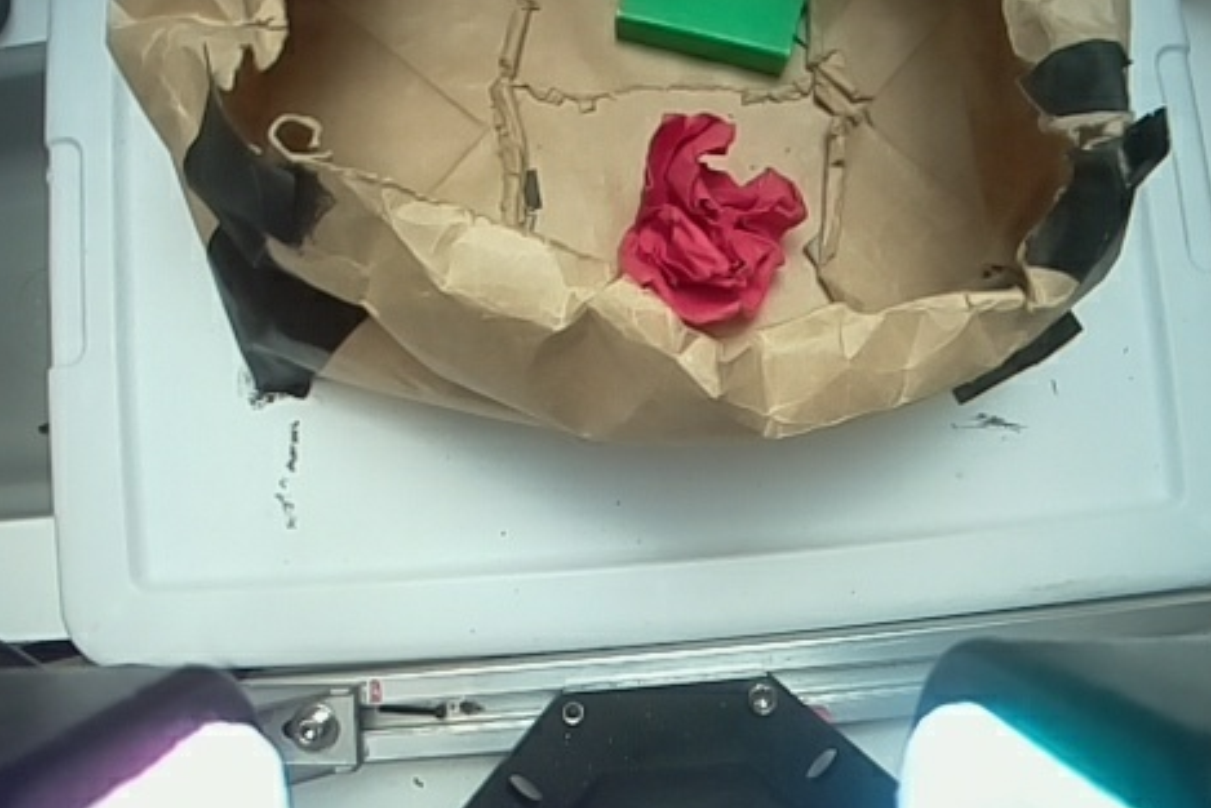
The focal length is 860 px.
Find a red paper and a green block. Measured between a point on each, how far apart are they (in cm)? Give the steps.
Red paper: at (713, 225), depth: about 26.8 cm
Green block: at (713, 6), depth: about 28.4 cm
Offset in the image plane: about 7.9 cm
Depth offset = 28.4 - 26.8 = 1.6 cm
Total distance = sqrt(offset in the image plane^2 + depth offset^2) = sqrt(7.9^2 + 1.6^2) = 8.1 cm
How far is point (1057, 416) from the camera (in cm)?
27.9
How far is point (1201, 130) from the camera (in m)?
0.285
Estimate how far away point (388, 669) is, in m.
0.281
